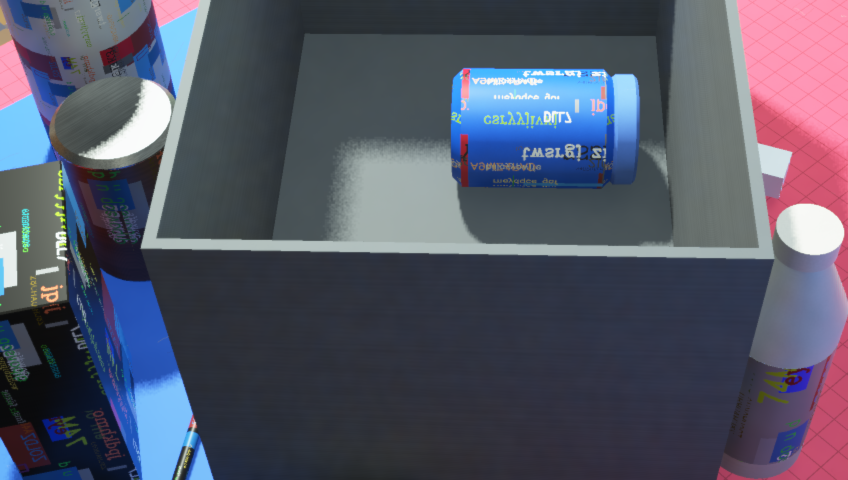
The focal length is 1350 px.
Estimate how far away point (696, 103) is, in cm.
73.9
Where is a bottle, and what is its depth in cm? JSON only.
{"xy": [789, 345], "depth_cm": 63.5}
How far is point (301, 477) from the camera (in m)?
0.703
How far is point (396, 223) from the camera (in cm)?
84.9
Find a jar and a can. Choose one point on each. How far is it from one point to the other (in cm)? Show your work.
Jar: pixel (544, 128), depth ~ 80.9 cm
Can: pixel (114, 163), depth ~ 74.7 cm
Gap across the image ~ 24.5 cm
Depth gap = 80.9 - 74.7 = 6.2 cm
Straight-line distance = sqrt(gap across the image**2 + depth gap**2) = sqrt(24.5**2 + 6.2**2) = 25.3 cm
